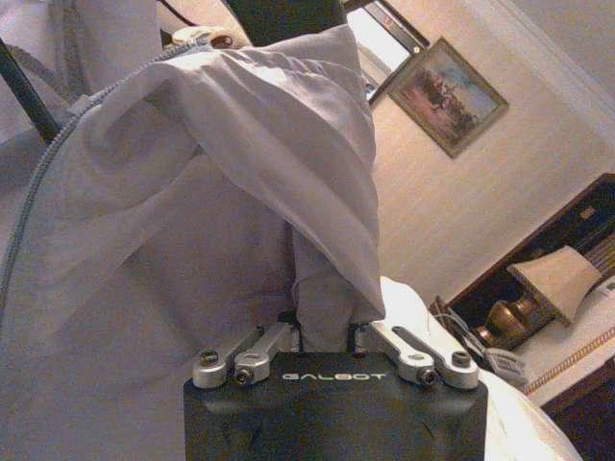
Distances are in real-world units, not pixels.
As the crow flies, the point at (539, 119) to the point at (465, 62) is 79 cm.
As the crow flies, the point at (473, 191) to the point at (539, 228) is 63 cm.
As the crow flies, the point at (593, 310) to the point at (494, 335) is 54 cm.
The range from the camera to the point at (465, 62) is 318 cm.
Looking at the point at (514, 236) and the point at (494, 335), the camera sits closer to the point at (494, 335).
